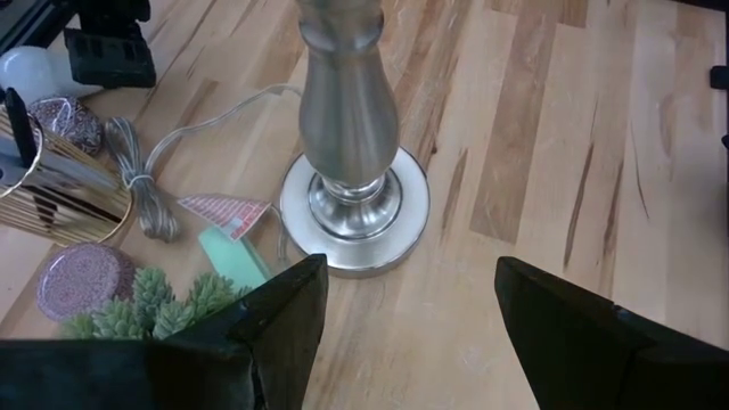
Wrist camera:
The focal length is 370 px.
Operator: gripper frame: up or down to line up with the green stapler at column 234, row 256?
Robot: Down
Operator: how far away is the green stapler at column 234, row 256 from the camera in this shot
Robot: About 32.2 cm
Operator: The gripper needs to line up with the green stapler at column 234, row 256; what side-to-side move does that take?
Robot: 12.8 cm to the left
